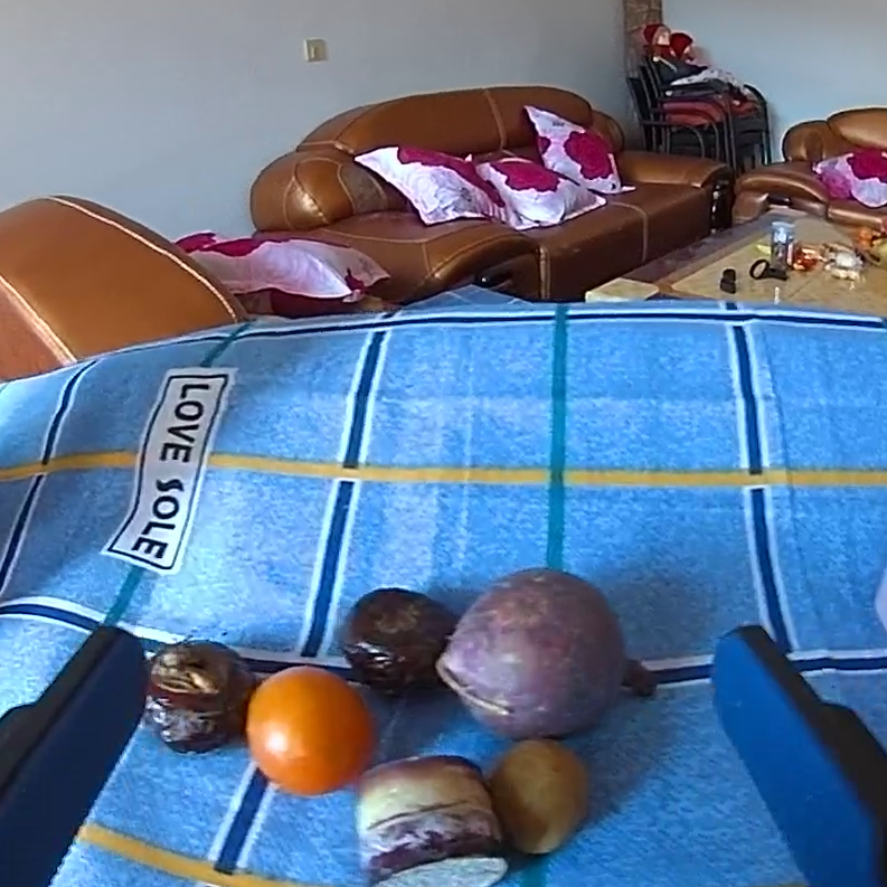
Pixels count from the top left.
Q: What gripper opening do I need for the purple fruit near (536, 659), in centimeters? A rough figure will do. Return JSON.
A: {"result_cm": 4}
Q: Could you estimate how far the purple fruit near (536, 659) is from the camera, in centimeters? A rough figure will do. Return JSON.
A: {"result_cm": 16}
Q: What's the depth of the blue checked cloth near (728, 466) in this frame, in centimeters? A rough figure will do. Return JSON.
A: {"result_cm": 25}
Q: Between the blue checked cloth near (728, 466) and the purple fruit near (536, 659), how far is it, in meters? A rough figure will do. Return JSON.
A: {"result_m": 0.13}
